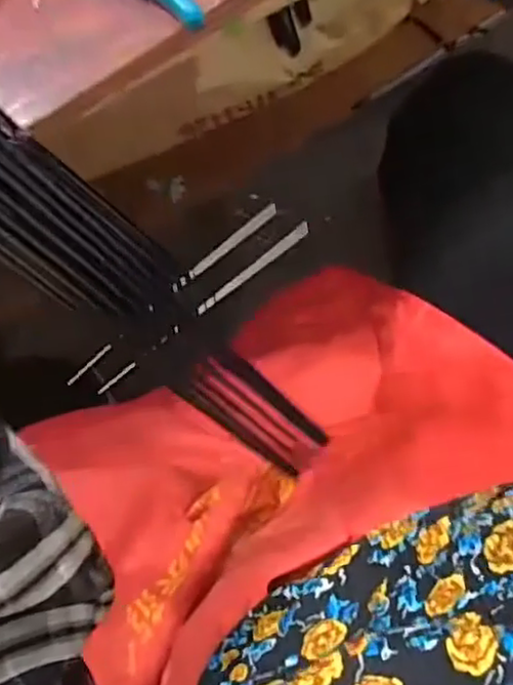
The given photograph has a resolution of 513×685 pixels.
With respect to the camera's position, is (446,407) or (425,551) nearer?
(425,551)

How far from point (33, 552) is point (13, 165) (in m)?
0.119

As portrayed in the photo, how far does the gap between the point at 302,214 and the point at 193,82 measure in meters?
0.278

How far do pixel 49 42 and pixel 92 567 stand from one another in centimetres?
25.1

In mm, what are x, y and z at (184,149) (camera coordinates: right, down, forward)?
(-117, -318, 1184)

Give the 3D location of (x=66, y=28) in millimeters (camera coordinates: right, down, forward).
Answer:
(-92, -151, 351)

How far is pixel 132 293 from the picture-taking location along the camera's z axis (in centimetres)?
24.3

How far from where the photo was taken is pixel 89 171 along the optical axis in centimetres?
101.6

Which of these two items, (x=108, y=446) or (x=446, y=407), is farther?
(x=108, y=446)

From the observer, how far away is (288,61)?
110.5cm

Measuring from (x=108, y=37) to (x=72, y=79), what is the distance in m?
0.027

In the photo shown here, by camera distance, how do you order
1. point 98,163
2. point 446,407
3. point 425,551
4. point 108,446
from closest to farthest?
point 425,551 < point 446,407 < point 108,446 < point 98,163

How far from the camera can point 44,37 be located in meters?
0.350

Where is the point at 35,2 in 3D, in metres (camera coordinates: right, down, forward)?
(-0.105, -0.161, 0.348)

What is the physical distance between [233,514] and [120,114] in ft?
2.383

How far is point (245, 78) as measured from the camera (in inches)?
43.17

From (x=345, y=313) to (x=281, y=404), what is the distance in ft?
1.080

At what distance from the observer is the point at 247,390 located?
275mm

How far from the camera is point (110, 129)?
98.9 cm

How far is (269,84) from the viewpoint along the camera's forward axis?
3.619 ft

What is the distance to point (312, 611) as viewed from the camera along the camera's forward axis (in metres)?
0.281

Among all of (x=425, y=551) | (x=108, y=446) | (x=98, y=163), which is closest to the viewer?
(x=425, y=551)
